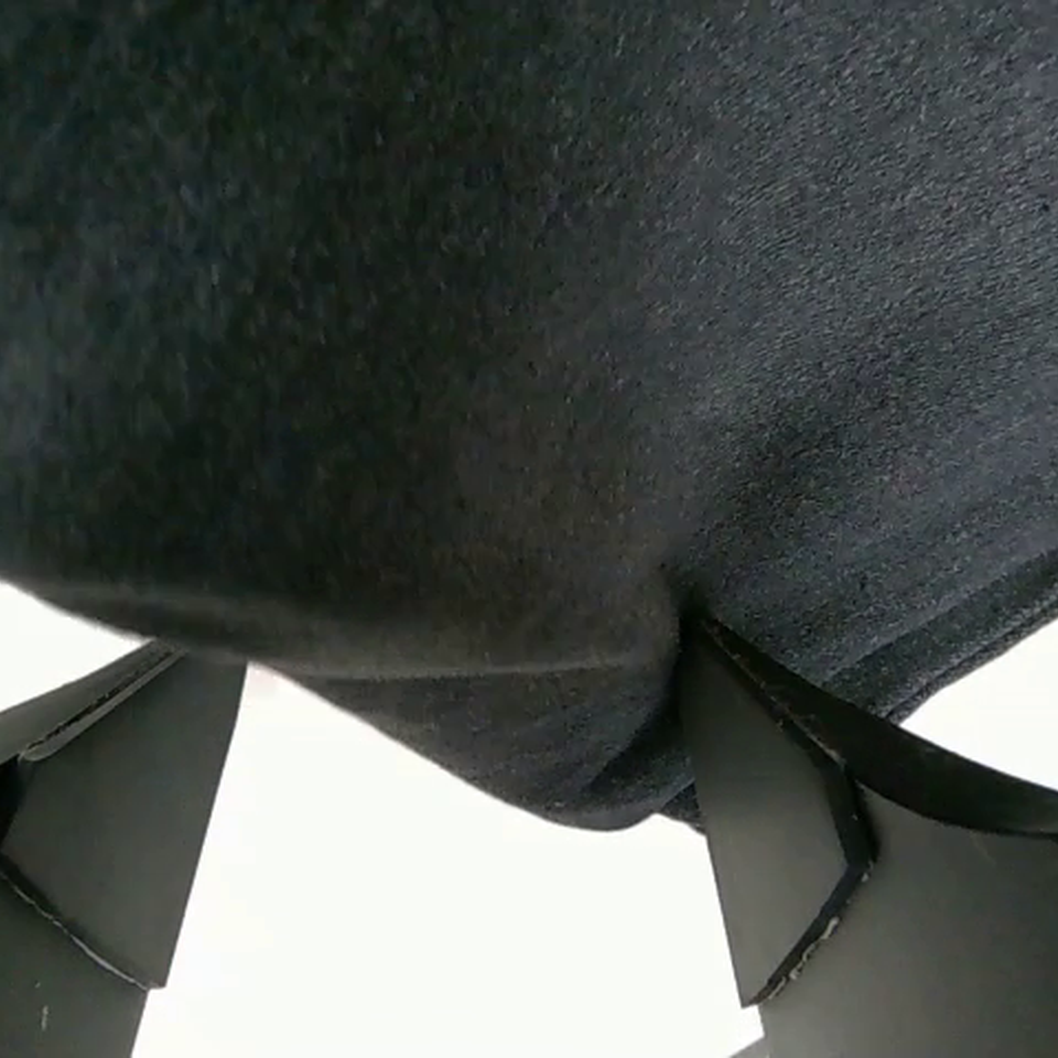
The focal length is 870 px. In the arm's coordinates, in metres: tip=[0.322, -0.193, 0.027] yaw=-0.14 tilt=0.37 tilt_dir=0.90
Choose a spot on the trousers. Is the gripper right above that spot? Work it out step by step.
Trousers: at (459, 331)
Where the gripper would land: (454, 634)
Offset right in the picture ~ 0.000 m
Offset up in the picture ~ 0.058 m
Picture right, in the arm's axes = (cos(yaw), sin(yaw)) = (cos(-0.14), sin(-0.14)) = (0.990, -0.140)
Picture up, in the arm's axes = (-sin(yaw), cos(yaw)) = (0.140, 0.990)
Move = offset right * picture right + offset up * picture up = 0.000 * (0.990, -0.140) + 0.058 * (0.140, 0.990) = (0.008, 0.057) m
Target = tip + move = (0.322, -0.193) + (0.008, 0.057) = (0.330, -0.136) m
Length of the move = sqrt(0.008**2 + 0.057**2) = 0.058 m
Lined up (within 0.02 m)? 0.058 >= 0.02, so no
